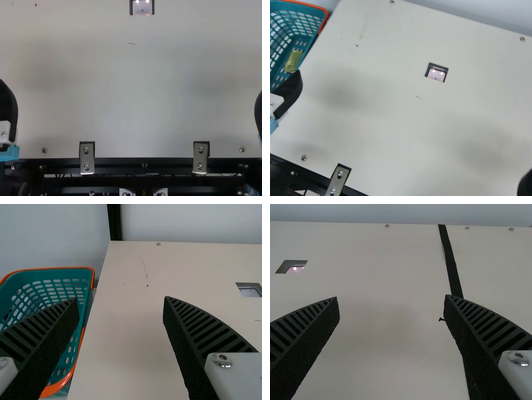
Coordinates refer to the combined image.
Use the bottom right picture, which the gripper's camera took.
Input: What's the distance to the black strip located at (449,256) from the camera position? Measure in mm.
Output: 417
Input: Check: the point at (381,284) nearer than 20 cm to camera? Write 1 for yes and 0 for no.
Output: 0
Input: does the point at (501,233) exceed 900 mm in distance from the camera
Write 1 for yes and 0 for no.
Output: 0
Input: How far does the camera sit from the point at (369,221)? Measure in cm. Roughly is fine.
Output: 56
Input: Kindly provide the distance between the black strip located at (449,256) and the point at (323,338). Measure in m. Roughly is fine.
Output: 0.39
